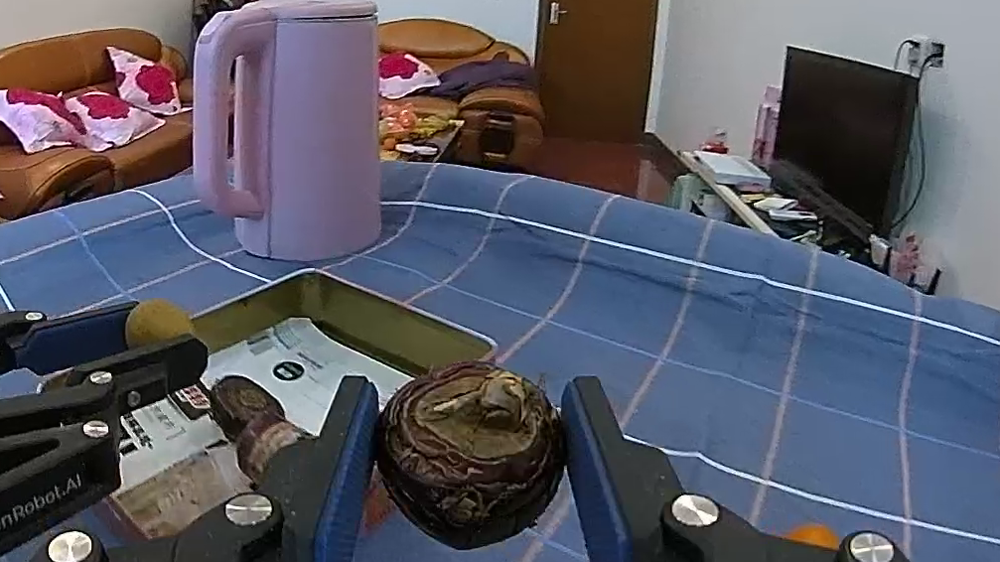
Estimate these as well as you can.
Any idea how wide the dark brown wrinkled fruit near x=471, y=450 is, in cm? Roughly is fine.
around 3 cm
